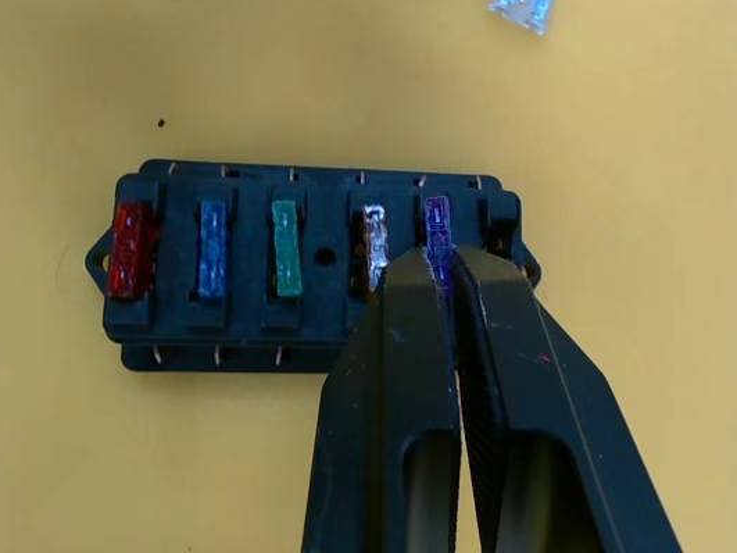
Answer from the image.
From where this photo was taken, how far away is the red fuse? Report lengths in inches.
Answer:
4.2 inches
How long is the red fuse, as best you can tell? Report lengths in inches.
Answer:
0.8 inches
